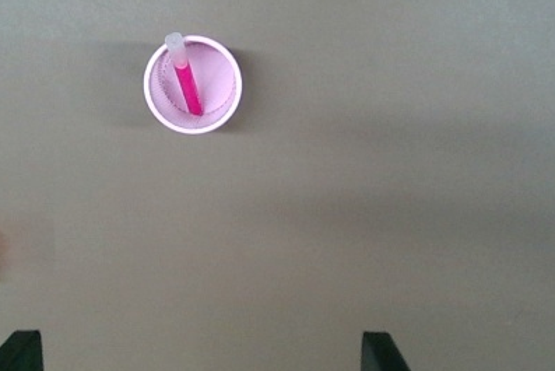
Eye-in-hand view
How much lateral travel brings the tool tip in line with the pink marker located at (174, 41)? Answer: It's 45mm to the left.
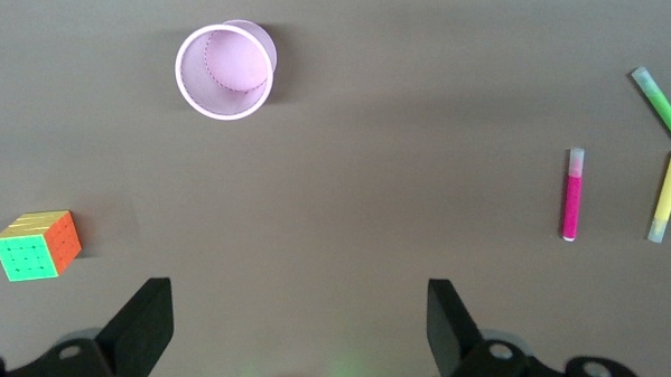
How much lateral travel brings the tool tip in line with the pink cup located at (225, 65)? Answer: It's 104mm to the left.
